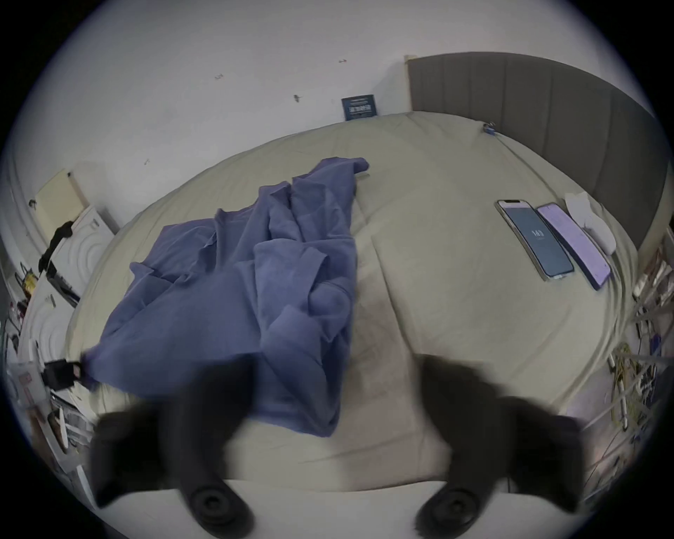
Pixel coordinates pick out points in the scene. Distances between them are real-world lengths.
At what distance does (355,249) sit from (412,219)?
91mm

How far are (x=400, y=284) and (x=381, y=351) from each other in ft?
0.22

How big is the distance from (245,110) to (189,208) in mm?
701

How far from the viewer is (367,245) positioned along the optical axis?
0.729 ft

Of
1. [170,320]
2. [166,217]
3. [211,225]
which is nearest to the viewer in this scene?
[170,320]

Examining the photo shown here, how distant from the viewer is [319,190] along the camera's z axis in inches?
10.31

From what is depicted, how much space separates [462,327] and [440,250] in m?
0.09

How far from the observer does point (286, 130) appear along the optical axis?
0.86 m

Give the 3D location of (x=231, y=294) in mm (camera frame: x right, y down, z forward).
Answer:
(-137, 32, 235)

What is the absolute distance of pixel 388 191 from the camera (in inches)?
11.10

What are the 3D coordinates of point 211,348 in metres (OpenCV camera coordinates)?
(-0.150, 0.094, 0.195)

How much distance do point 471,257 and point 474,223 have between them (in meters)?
0.06

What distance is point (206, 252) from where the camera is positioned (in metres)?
0.26

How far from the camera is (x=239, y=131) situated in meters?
0.80

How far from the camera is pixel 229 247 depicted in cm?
26.2

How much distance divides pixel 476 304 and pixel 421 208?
14.7cm

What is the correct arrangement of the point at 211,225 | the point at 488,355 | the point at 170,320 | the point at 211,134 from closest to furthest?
1. the point at 488,355
2. the point at 170,320
3. the point at 211,225
4. the point at 211,134

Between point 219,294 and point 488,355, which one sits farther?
point 219,294

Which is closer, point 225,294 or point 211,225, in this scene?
point 225,294

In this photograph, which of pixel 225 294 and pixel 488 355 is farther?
pixel 225 294

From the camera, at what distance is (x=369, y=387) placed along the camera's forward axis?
13.3cm

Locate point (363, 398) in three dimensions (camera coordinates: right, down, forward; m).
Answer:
(0.020, 0.097, 0.129)

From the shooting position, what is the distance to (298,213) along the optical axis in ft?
0.84
